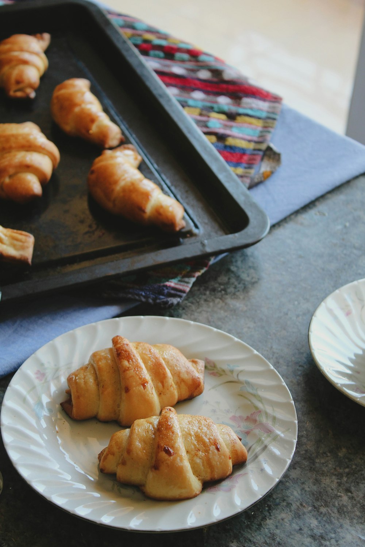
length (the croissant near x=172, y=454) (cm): 9
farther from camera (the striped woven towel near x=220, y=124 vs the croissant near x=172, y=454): striped woven towel
